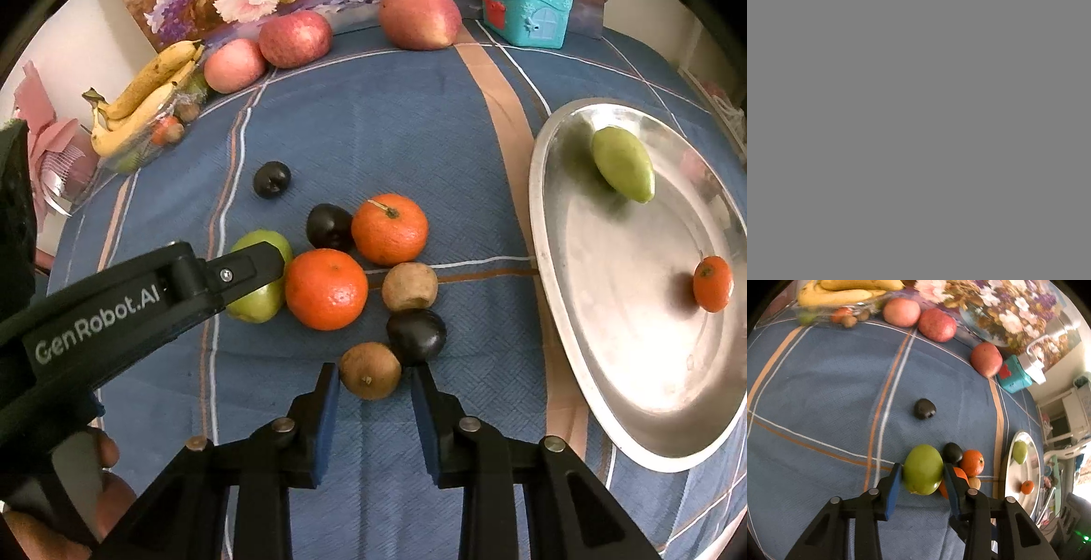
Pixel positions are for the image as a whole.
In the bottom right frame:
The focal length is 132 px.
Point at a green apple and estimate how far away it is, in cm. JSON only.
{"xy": [922, 474], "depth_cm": 10.9}
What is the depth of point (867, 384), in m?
0.139
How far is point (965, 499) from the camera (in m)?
0.070
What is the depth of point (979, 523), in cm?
4.7
